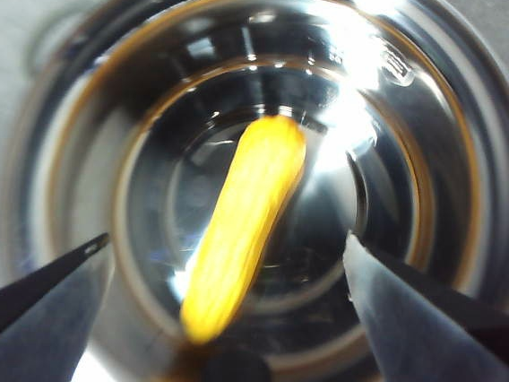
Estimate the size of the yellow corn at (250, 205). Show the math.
True span ≈ 13.6 cm
Edge pixels: (192, 341), (288, 117)
Span in the image = √((288 − 192)² + (341 − 117)²) = 244 px
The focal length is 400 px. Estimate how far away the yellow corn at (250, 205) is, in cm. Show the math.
Depth = focal length × true span / span in the image = 400 × 13.6 / 244 = 22.3 cm
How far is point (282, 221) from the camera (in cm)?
28.6
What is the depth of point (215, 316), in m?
0.211
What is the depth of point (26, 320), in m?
0.084
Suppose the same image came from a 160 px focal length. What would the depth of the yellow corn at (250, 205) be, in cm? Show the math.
Depth = focal length × true span / span in the image = 160 × 13.6 / 244 = 8.9 cm
